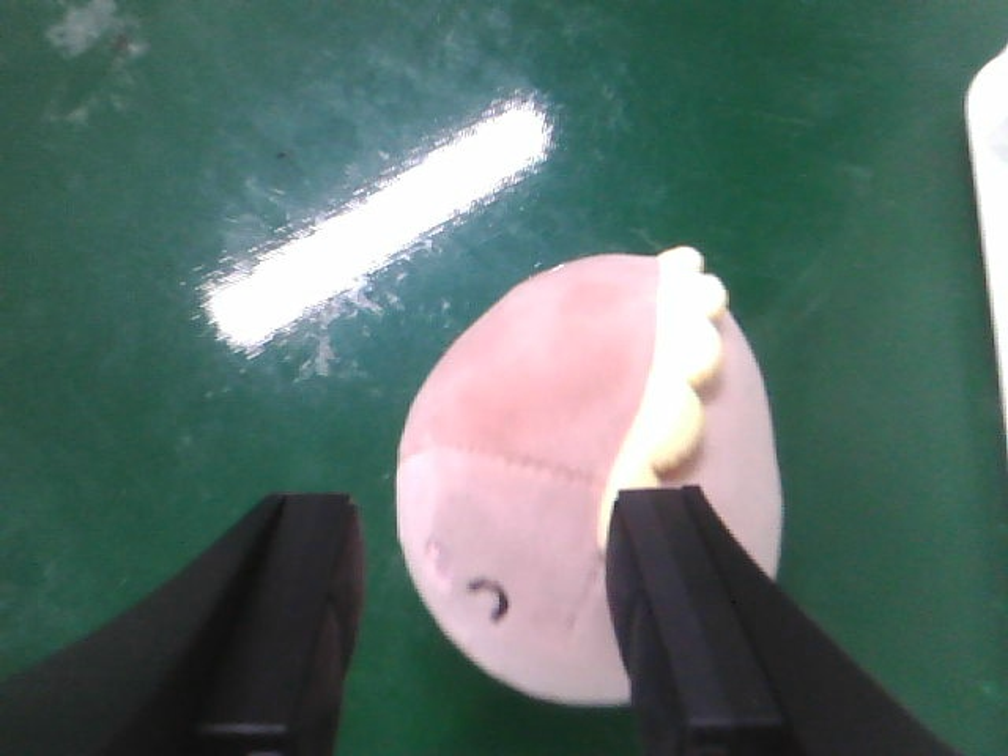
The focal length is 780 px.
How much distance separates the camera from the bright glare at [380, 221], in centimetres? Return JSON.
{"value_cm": 23.6}

